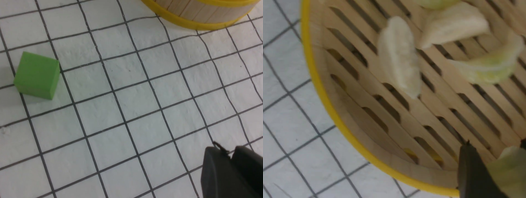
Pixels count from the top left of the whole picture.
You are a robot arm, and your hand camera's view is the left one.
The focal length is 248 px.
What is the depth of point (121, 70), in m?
0.305
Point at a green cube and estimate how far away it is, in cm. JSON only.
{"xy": [36, 75], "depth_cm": 24.0}
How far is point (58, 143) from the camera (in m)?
0.259
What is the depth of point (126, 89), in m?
0.302
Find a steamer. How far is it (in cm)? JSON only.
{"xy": [200, 16], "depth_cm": 31.2}
